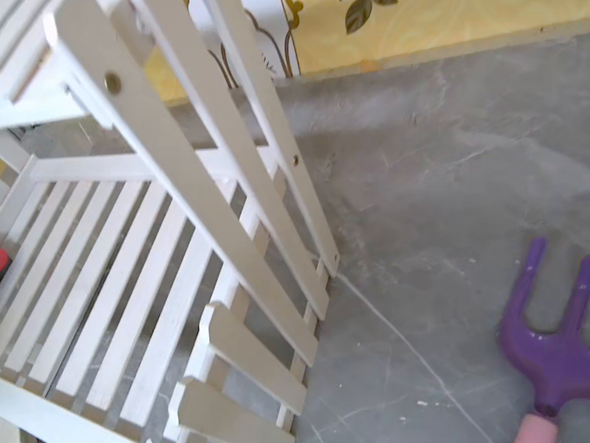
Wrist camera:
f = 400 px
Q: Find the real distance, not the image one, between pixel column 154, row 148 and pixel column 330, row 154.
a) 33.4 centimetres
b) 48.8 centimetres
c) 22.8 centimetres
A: a
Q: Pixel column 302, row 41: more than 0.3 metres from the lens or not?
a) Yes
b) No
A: a
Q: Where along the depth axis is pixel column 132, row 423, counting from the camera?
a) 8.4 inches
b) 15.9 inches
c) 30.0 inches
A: a
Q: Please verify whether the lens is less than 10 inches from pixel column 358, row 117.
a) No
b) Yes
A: a
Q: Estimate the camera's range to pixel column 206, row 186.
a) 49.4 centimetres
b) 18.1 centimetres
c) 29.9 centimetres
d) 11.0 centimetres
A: b
